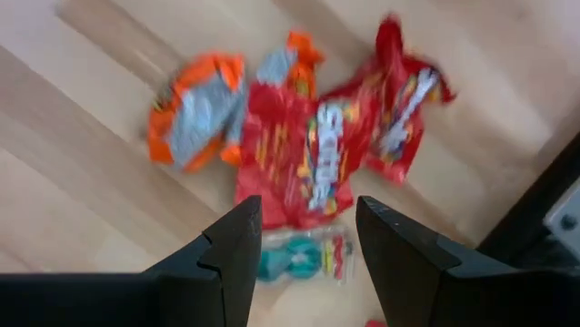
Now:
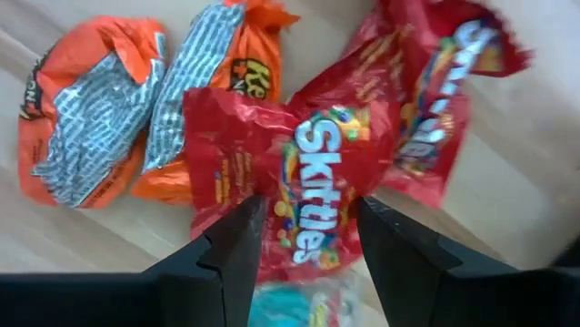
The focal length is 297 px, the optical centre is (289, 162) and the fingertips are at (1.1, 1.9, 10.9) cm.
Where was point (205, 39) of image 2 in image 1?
[274, 68]
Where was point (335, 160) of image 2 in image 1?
[339, 132]
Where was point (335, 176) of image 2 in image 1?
[338, 142]
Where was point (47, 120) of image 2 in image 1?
[171, 112]
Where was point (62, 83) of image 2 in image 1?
[187, 87]
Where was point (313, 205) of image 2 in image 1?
[324, 166]
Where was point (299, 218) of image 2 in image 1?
[315, 176]
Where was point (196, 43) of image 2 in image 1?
[269, 70]
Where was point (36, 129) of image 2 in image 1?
[163, 117]
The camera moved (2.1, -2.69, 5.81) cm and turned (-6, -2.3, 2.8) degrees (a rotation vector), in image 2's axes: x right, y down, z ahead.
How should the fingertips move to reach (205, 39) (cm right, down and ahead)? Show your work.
Match in image 1: (274, 68)
Lens distortion: small
With the camera's turn undone = (274, 68) rotated by (6, 2.3, -2.8) degrees = (280, 33)
Disparity in x = 280 − 205 = 75 px
Pixels from centre = 280 − 289 = -9 px
Depth = (focal length × move right − pixels from centre × move ahead) / disparity = (297 × 2.1 − (-9) × 5.81) / 75 = (623.7 − (-52.29)) / 75 = 675.99 / 75 = 9.0 cm
Right of the camera = (x − centre x) × depth / focal length = (205 − 289) × 9.0 / 297 = -2.5 cm
Down from the camera = (y − centre y) × depth / focal length = (39 − 162) × 9.0 / 297 = -3.7 cm
From the fingertips = (right, down, depth) − fingertips = (-2.5, -3.7, 9.0) − (1.1, 1.9, 10.9) = (-3.6, -5.6, -1.9) cm
If I closed now, would that point be between the fingertips? no
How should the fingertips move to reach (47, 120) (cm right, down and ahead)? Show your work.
Match in image 1: (171, 112)
Lens distortion: small
With the camera's turn undone = (171, 112) rotated by (6, 2.3, -2.8) degrees = (179, 86)
Disparity in x = 179 − 47 = 132 px
Pixels from centre = 179 − 289 = -110 px
Depth = (focal length × move right − pixels from centre × move ahead) / disparity = (297 × 2.1 − (-110) × 5.81) / 132 = (623.7 − (-639.1)) / 132 = 1262.8 / 132 = 9.6 cm
Right of the camera = (x − centre x) × depth / focal length = (47 − 289) × 9.6 / 297 = -7.8 cm
Down from the camera = (y − centre y) × depth / focal length = (120 − 162) × 9.6 / 297 = -1.4 cm
From the fingertips = (right, down, depth) − fingertips = (-7.8, -1.4, 9.6) − (1.1, 1.9, 10.9) = (-8.9, -3.3, -1.3) cm
If I closed now, would that point be between the fingertips? no
